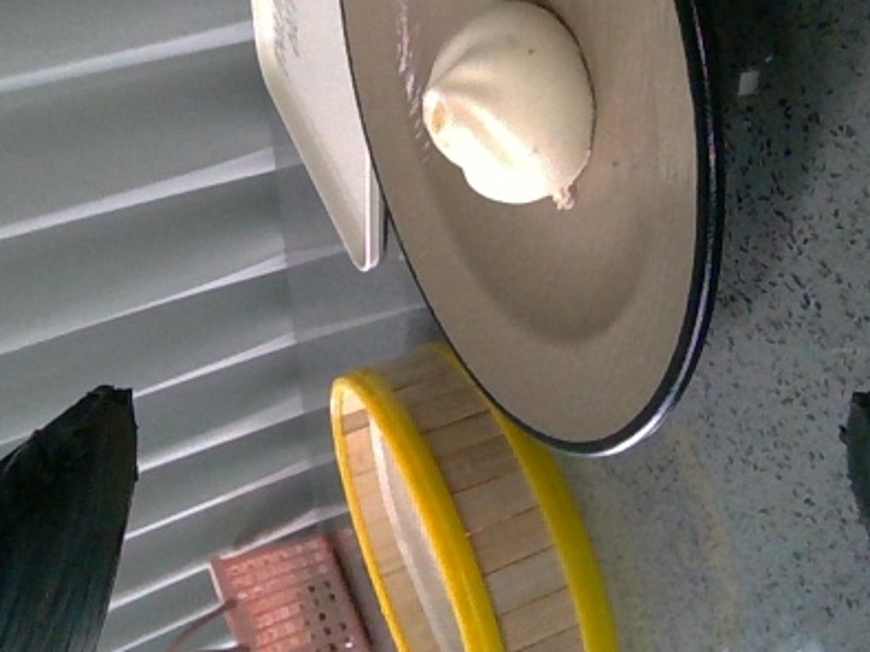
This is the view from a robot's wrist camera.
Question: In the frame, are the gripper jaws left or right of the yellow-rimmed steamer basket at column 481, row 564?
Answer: Left.

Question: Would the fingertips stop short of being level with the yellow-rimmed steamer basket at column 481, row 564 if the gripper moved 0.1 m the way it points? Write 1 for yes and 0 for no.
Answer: 1

